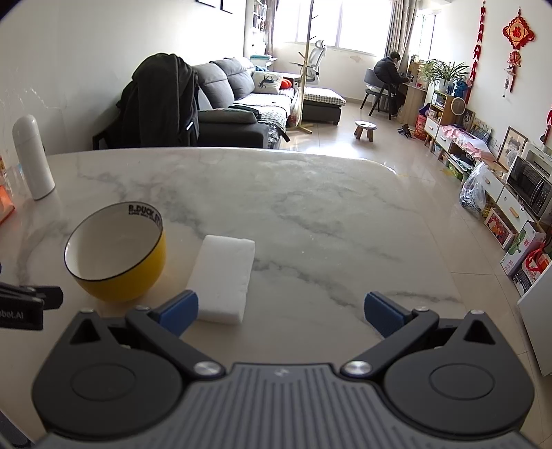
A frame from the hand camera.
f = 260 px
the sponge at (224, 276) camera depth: 25.0cm
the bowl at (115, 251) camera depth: 24.6cm
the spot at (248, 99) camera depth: 231.5cm
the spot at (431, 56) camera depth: 298.2cm
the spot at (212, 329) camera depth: 22.7cm
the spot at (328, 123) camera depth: 307.1cm
